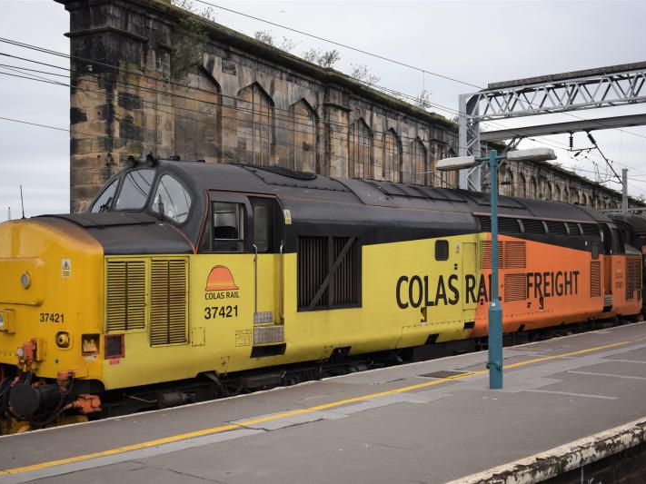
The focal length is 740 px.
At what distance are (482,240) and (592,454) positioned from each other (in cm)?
873

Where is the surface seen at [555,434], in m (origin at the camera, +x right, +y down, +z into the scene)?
(2.50, 2.07, 7.93)

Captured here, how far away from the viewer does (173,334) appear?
9473 millimetres

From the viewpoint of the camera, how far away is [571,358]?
45.0 ft

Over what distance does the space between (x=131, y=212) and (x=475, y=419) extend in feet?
18.2

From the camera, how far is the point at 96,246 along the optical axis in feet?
29.0

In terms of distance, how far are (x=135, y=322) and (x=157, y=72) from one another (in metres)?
11.7

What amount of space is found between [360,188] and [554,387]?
4894mm

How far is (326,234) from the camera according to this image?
11.8 metres

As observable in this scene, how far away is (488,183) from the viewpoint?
3530 cm

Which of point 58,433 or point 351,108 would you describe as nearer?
point 58,433

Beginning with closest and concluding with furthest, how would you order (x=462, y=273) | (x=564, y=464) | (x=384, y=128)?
(x=564, y=464) → (x=462, y=273) → (x=384, y=128)

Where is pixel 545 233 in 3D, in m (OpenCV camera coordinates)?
(5.41, -0.20, 17.95)

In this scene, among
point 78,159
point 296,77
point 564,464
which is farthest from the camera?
point 296,77

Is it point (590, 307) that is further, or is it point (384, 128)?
point (384, 128)

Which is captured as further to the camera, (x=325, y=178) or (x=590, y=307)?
(x=590, y=307)

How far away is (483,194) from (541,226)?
5.60 ft

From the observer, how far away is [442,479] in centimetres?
628

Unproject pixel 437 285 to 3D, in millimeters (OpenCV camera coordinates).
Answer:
(2220, 846, 14305)

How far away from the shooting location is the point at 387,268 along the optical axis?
13021 millimetres

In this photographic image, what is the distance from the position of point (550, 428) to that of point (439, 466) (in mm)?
2117

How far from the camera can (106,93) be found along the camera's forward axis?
17712 millimetres

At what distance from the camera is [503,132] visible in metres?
34.8
